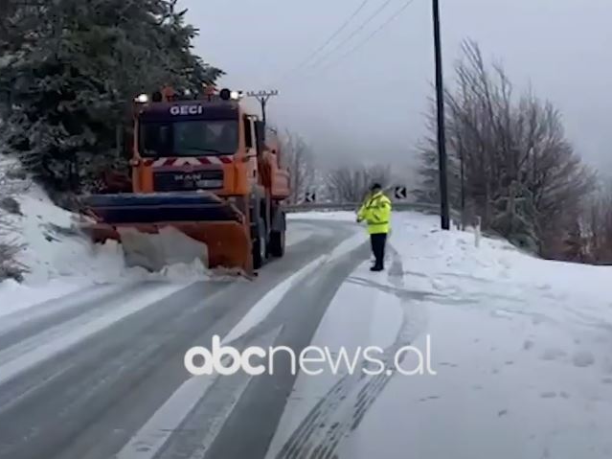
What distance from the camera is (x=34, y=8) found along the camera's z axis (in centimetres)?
2092

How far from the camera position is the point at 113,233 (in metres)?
14.9

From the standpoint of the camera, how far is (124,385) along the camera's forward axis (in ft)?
24.7

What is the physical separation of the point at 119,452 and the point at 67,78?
598 inches

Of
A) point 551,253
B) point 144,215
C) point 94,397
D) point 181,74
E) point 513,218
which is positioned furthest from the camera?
point 551,253

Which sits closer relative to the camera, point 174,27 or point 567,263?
point 567,263

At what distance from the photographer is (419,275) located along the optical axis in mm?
14955

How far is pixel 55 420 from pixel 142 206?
8.37 m

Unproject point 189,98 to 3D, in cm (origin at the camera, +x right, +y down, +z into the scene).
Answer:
(-215, -241, 1717)

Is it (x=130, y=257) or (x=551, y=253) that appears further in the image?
(x=551, y=253)

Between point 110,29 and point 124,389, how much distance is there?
1454 cm

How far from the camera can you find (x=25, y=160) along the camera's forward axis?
765 inches

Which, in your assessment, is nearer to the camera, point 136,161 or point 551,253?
point 136,161

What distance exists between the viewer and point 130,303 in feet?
39.3

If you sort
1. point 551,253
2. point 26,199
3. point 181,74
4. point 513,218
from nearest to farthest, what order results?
point 26,199
point 181,74
point 513,218
point 551,253

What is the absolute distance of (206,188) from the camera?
52.1 ft

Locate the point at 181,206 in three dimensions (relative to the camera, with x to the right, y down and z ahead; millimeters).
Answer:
(-1949, -360, 14631)

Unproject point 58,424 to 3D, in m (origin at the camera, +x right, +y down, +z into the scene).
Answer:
(-1.70, 1.34, 6.44)

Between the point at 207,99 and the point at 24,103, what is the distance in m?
5.47

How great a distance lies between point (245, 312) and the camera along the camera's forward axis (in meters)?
11.1

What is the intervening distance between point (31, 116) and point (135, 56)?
2607 mm

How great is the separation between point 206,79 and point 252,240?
11599 mm

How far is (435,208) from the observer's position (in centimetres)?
3816
